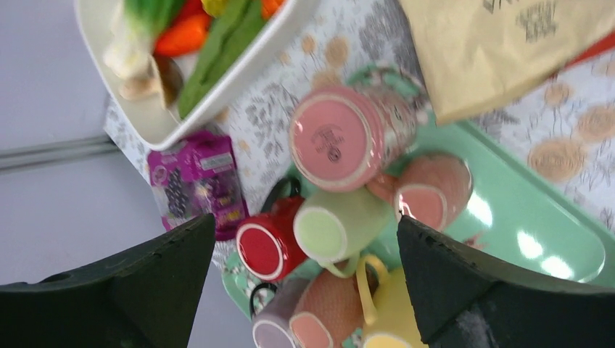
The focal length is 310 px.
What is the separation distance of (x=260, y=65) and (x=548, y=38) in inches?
10.93

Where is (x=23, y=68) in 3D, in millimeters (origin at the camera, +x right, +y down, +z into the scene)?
(-440, -168, 476)

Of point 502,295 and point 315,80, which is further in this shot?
point 315,80

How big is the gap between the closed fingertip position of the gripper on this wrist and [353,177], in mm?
103

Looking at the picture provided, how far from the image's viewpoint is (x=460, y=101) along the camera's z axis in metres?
0.274

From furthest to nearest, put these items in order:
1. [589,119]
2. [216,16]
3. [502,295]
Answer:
[216,16], [589,119], [502,295]

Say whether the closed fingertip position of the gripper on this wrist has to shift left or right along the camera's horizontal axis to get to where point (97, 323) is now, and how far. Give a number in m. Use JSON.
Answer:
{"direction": "left", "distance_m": 0.043}

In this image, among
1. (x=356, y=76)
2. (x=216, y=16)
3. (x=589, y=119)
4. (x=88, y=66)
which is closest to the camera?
(x=589, y=119)

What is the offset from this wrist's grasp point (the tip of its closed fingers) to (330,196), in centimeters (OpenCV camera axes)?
(2.2, -0.1, 14.8)

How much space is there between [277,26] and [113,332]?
0.283 metres

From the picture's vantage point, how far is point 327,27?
1.148 ft

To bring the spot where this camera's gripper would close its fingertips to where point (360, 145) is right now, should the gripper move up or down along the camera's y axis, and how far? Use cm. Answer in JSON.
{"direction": "up", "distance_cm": 4.3}

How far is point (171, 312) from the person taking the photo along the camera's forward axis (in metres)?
0.101

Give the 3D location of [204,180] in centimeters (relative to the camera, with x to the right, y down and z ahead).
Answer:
(-14.2, 0.5, 42.6)

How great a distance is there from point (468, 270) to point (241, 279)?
19.42 inches

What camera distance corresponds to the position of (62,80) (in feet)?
1.713

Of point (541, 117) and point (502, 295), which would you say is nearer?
point (502, 295)

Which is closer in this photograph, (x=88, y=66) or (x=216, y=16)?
(x=216, y=16)

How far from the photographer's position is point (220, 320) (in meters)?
0.536

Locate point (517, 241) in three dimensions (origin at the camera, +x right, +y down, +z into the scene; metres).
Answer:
(0.203, 0.062, 0.301)

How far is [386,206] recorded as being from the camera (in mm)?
342

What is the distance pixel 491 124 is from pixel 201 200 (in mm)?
358

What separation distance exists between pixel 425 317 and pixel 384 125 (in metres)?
0.154

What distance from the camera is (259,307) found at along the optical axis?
20.36 inches

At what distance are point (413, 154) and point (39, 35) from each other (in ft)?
1.824

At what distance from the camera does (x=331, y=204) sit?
0.287m

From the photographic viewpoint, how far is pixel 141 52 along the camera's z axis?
0.436 m
